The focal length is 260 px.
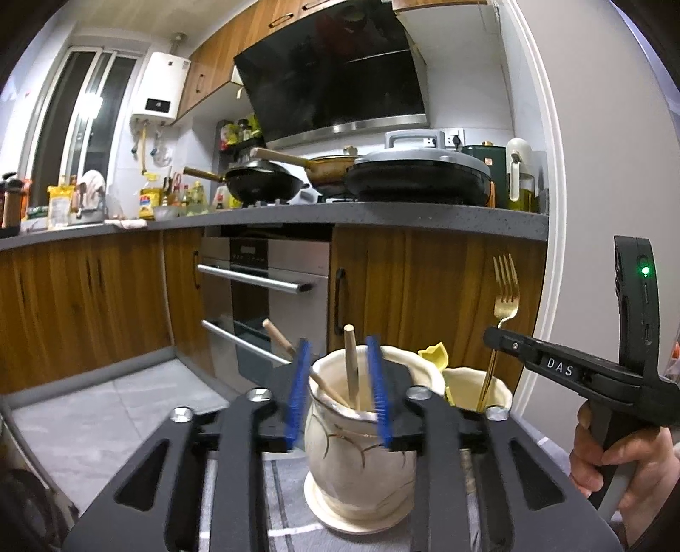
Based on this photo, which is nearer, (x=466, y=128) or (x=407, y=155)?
(x=407, y=155)

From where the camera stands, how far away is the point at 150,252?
3.525ft

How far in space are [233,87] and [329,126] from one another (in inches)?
24.28

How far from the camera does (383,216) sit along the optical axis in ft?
1.55

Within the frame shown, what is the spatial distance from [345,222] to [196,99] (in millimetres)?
1488

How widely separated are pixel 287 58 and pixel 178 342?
1.52 meters

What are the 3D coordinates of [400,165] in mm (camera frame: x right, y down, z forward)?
(105, -200, 415)

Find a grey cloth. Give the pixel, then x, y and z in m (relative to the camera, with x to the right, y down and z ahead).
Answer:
[280,497], at (-0.056, 0.205, 0.180)

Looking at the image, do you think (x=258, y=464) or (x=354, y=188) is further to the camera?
(x=354, y=188)

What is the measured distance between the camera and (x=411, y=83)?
76.7 centimetres

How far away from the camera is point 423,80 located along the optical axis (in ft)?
2.58

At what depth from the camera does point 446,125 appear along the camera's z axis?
0.86m

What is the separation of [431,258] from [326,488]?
41.1cm

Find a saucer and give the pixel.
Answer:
(335, 516)

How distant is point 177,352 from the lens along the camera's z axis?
123.0 cm

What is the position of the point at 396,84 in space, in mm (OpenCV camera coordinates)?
(221, -765, 796)

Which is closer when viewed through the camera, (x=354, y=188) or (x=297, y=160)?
(x=354, y=188)

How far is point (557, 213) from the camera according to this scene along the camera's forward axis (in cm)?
25.2

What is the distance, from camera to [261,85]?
1017 millimetres
